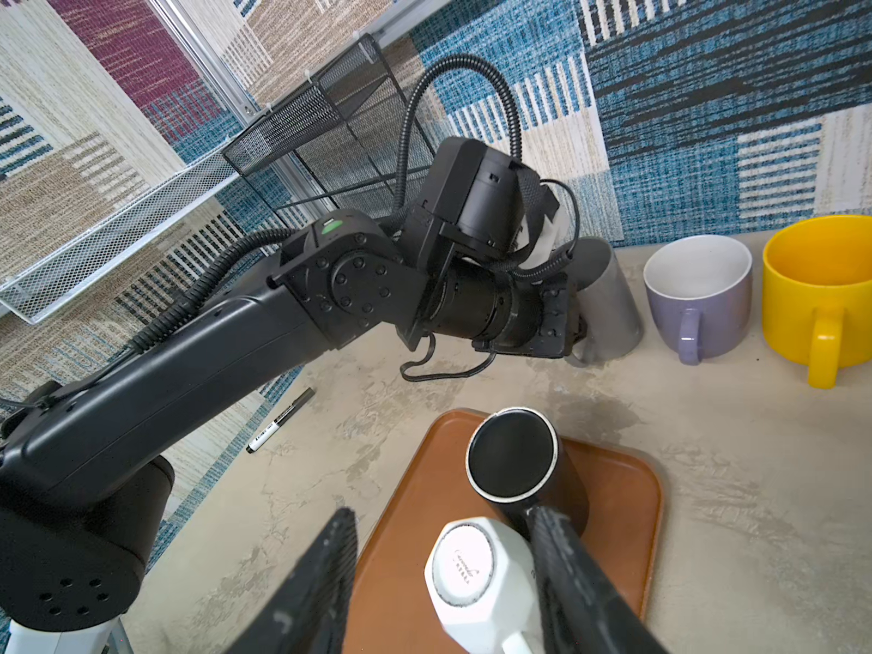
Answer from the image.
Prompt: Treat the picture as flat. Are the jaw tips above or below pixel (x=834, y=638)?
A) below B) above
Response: B

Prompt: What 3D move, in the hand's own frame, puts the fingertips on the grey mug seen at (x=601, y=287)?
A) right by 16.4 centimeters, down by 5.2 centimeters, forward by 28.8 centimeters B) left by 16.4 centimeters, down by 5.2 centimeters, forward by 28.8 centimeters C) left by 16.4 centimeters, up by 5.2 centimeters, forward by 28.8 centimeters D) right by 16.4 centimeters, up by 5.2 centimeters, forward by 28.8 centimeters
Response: A

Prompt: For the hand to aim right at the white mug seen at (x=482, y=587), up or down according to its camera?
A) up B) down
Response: B

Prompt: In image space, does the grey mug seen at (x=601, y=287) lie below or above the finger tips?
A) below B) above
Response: B

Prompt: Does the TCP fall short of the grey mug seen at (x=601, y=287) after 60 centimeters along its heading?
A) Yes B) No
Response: B

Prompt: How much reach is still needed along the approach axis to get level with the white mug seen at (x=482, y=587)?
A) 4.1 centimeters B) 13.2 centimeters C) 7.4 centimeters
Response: C

